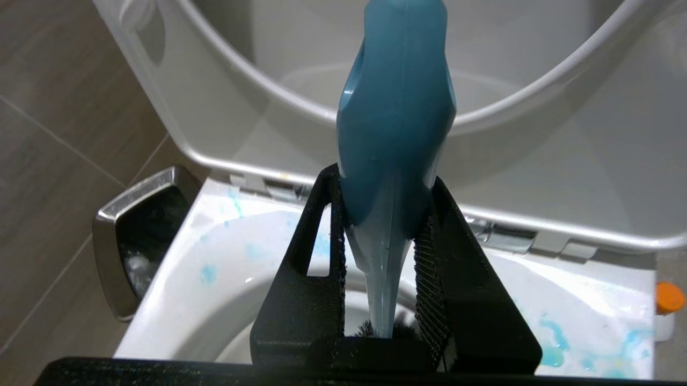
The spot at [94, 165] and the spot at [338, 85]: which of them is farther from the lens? the spot at [94, 165]
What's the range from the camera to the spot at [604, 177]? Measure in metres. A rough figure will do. 0.19 metres
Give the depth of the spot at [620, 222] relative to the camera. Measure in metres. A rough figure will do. 0.22 metres
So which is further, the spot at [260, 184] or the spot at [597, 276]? the spot at [260, 184]
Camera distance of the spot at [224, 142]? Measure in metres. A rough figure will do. 0.29 metres
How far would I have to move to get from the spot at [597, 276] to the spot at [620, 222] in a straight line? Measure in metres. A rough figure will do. 0.06 metres
